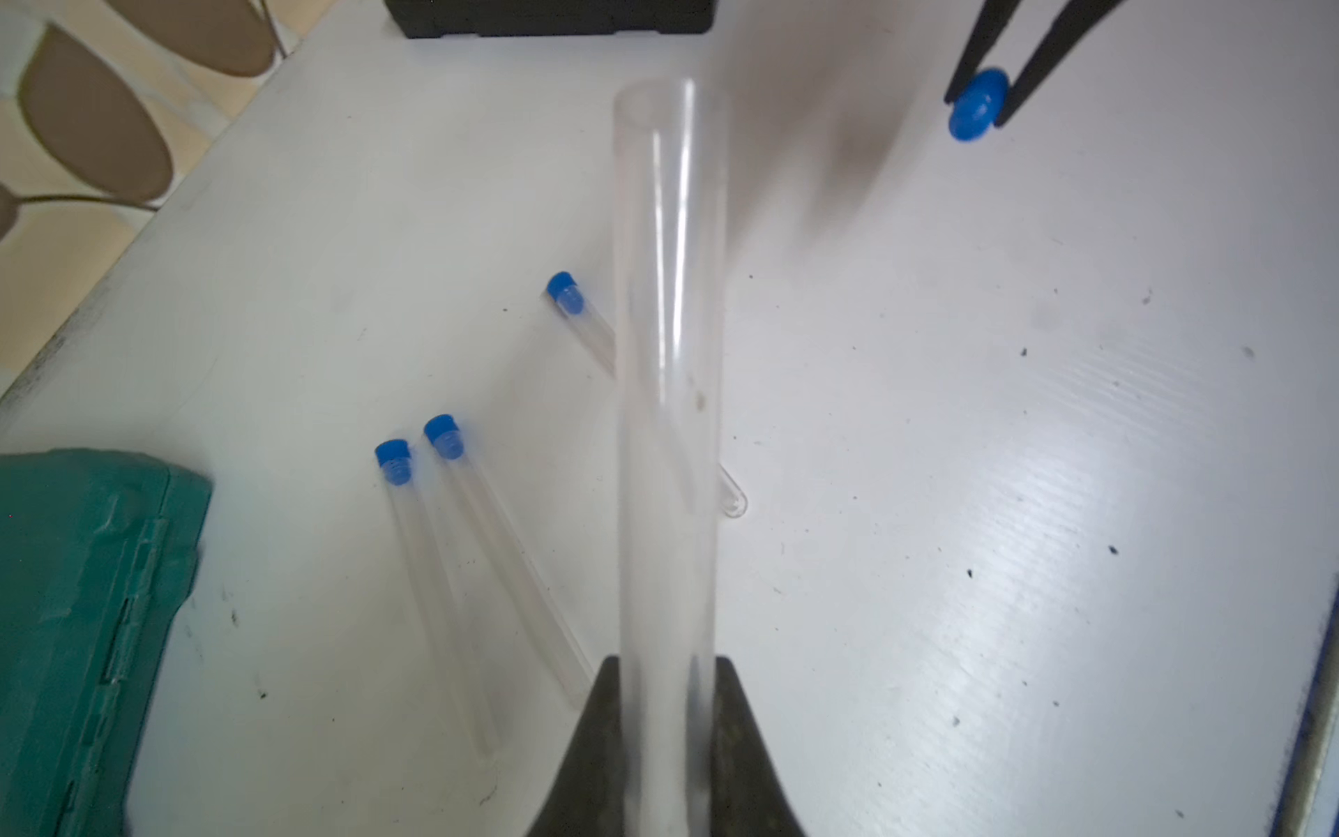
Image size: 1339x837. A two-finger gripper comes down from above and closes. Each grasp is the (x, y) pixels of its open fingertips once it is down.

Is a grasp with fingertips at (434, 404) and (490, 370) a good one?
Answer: No

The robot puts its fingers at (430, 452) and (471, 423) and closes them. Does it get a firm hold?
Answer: Yes

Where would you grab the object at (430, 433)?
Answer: [[424, 460], [478, 418]]

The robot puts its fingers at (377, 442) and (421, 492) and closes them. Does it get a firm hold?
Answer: Yes

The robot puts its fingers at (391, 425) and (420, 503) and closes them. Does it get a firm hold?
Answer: Yes

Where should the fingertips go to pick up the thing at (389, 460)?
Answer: [[386, 499], [412, 430]]

